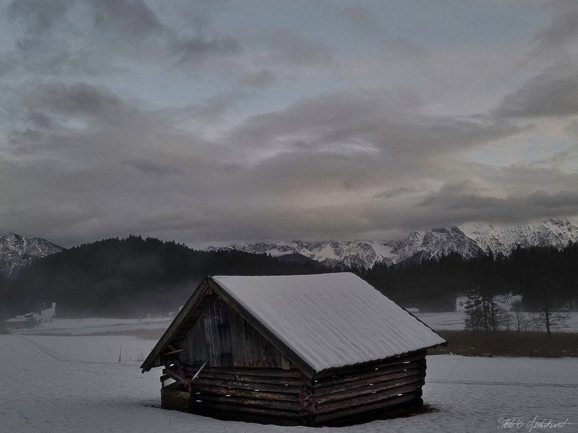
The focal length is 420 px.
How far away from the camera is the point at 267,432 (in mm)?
11552

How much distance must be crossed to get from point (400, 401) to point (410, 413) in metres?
0.53

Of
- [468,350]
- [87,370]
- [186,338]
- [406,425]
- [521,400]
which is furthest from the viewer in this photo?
[468,350]

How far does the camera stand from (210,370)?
15.3 metres

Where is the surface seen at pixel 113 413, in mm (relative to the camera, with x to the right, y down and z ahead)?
(-6337, 7115, 14623)

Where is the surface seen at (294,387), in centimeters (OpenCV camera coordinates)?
(14, 540, 1307)

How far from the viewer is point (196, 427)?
490 inches

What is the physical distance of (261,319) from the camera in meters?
13.2

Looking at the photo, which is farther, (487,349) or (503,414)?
(487,349)

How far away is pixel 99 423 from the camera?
42.3ft

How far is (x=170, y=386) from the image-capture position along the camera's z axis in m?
16.6

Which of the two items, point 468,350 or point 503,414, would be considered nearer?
point 503,414

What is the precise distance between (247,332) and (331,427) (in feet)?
13.0

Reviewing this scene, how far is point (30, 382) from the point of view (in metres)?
23.7

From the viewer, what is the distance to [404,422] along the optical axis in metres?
14.1

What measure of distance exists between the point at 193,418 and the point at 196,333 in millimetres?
3019

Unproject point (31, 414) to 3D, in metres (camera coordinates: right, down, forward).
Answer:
(-9.04, 6.98, 14.13)

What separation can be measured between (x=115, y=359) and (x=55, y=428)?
30177mm

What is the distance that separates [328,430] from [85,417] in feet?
26.9

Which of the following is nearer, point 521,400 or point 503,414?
point 503,414

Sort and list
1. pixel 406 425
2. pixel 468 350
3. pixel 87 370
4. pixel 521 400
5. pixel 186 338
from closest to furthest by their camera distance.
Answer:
pixel 406 425 < pixel 186 338 < pixel 521 400 < pixel 87 370 < pixel 468 350

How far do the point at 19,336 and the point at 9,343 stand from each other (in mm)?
18503

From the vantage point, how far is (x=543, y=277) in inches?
2462
